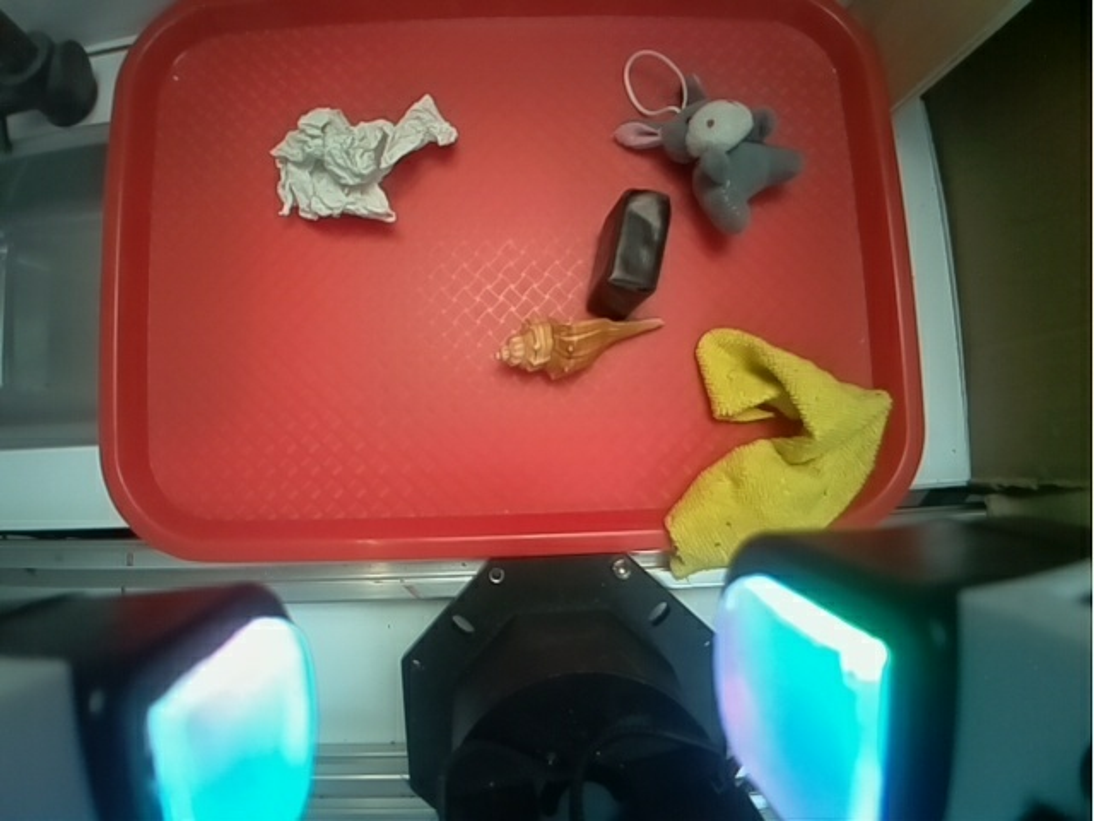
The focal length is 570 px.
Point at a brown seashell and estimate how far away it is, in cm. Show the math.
Location: (568, 342)
Endpoints: (580, 320), (580, 372)
Size in pixels = 372 - 320 = 52 px
Actual size ≈ 2.4 cm
Distance = focal length · actual size / size in pixels = 570 · 2.4 / 52 = 26.3 cm
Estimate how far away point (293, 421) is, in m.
0.277
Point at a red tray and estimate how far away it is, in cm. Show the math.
Location: (293, 445)
Endpoints: (103, 280), (910, 280)
Size in pixels = 910 - 103 = 807 px
Actual size ≈ 40.2 cm
Distance = focal length · actual size / size in pixels = 570 · 40.2 / 807 = 28.4 cm
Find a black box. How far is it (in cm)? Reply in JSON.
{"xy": [628, 252], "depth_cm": 24.7}
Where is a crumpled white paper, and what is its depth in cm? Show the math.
Location: (351, 163)
Endpoints: (361, 122), (372, 217)
Size in pixels = √((372 - 361)² + (217 - 122)²) = 96 px
Actual size ≈ 4.7 cm
Distance = focal length · actual size / size in pixels = 570 · 4.7 / 96 = 27.9 cm
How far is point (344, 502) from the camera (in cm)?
27.5
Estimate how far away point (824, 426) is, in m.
0.254
